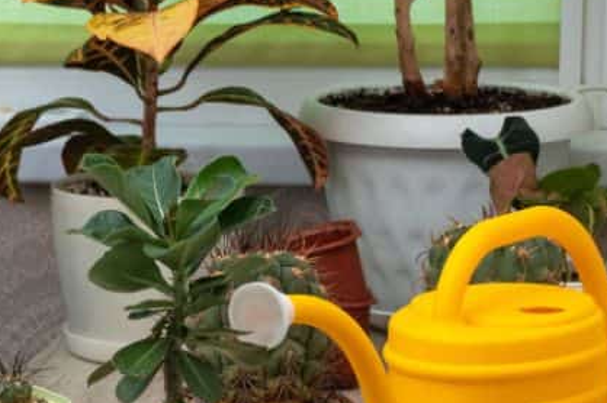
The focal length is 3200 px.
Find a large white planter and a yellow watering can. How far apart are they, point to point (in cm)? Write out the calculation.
Large white planter: pixel (417, 180), depth ≈ 237.7 cm
Yellow watering can: pixel (465, 400), depth ≈ 171.4 cm
Gap across the image ≈ 16.6 cm
Depth gap = 237.7 - 171.4 = 66.3 cm
Distance = √(gap across the image² + depth gap²) = √(16.6² + 66.3²) = 68.3 cm
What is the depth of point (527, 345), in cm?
171.3
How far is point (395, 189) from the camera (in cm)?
238.9
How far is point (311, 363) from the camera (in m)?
1.95
